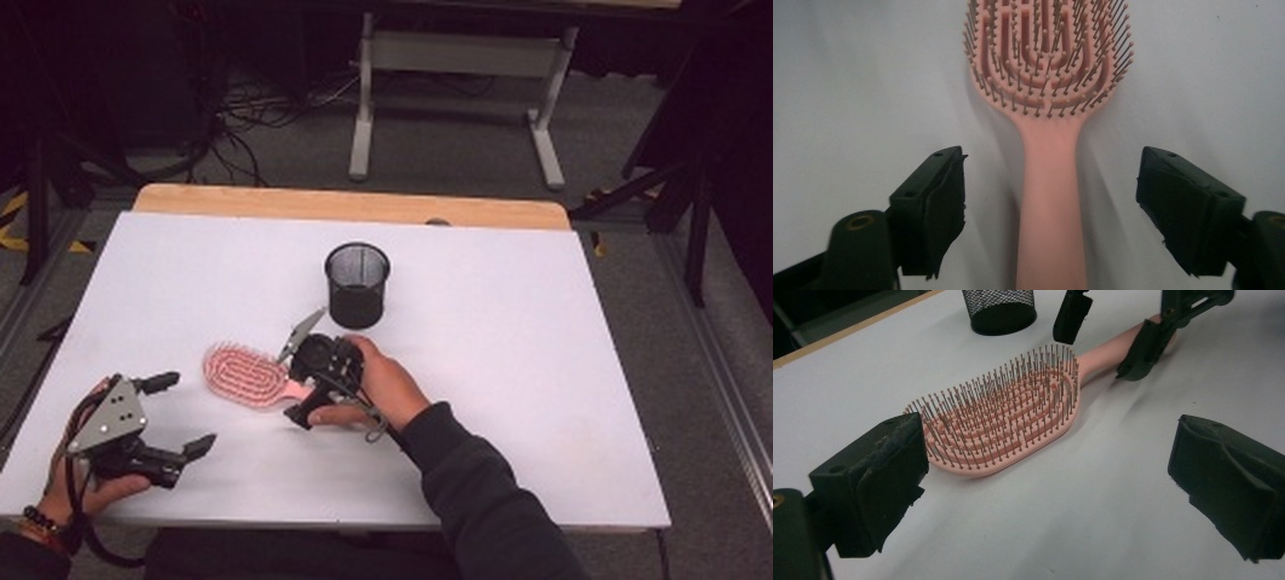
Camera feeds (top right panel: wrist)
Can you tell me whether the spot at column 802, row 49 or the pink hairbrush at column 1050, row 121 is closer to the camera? the pink hairbrush at column 1050, row 121
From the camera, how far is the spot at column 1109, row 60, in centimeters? 11.8 centimeters
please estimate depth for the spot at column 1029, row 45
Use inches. 4.7 inches
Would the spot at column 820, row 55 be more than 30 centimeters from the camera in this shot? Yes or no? no
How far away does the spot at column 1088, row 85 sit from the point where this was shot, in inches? 4.4 inches
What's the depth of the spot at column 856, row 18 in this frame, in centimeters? 13.7 centimeters
